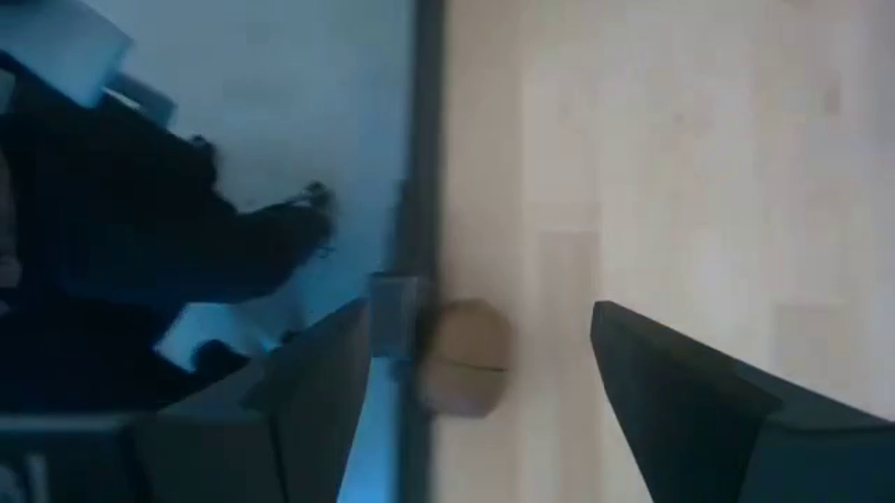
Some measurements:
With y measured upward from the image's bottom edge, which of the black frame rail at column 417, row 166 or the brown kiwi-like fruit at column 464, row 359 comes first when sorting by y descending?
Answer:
The black frame rail.
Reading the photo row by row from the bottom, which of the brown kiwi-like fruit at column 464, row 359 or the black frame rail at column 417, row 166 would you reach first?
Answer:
The brown kiwi-like fruit.
